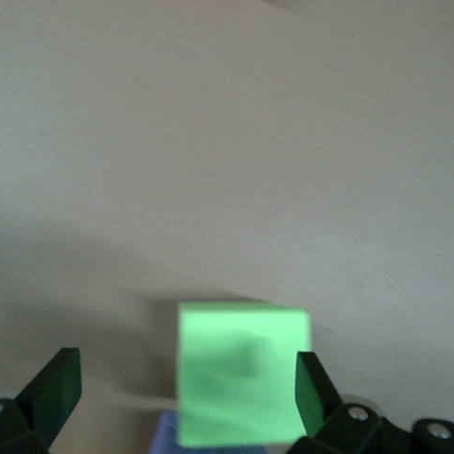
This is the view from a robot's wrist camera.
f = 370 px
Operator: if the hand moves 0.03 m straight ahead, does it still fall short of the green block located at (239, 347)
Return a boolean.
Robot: false
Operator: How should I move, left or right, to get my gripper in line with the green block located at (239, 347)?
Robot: right
